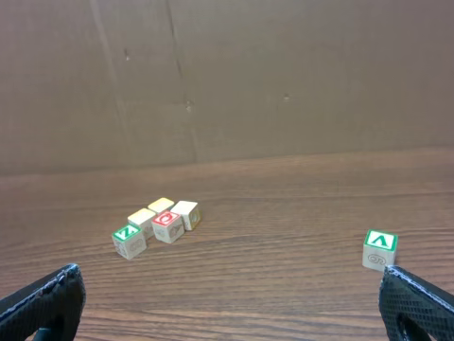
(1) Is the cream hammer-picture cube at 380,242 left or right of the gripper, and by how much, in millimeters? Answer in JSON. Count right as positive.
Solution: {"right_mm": 155}
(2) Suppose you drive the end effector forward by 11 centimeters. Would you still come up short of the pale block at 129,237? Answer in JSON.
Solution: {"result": true}
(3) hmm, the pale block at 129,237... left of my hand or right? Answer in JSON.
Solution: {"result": "left"}
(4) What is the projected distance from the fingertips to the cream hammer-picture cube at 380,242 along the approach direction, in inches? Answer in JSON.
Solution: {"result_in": 7.3}
